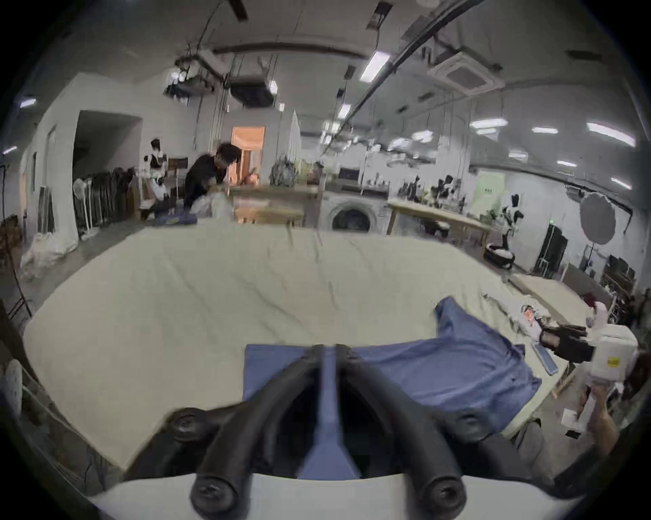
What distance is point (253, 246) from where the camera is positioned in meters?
0.73

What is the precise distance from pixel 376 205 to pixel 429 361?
4.847ft

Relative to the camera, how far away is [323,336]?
38.6 cm

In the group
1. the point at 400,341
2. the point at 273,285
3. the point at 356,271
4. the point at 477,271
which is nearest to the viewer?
the point at 400,341

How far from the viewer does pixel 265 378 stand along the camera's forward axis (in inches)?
10.83

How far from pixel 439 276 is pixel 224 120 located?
736.7cm

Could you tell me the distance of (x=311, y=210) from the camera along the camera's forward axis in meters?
1.75

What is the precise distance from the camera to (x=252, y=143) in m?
5.45

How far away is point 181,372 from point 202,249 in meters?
0.51

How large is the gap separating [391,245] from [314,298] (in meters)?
0.66

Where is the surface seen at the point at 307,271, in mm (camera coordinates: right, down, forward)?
(-59, 34, 628)

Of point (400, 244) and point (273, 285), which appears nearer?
point (273, 285)

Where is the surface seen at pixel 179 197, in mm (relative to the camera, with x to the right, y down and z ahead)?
(-4018, -1753, 4150)

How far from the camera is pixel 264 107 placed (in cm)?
482.0

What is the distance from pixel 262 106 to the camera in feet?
15.77

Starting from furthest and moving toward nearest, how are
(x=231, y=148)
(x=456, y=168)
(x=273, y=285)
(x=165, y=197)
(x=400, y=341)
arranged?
(x=456, y=168) > (x=165, y=197) > (x=231, y=148) > (x=273, y=285) > (x=400, y=341)

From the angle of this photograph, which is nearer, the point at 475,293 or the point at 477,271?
the point at 475,293

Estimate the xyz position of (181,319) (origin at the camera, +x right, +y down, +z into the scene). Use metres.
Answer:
(-0.318, 0.129, 0.335)

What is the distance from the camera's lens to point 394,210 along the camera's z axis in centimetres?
171.1

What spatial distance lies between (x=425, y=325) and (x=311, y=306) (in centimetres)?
30.5

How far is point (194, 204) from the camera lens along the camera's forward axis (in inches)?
57.02

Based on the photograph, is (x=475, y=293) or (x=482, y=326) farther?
(x=475, y=293)

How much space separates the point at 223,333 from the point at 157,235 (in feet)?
2.32
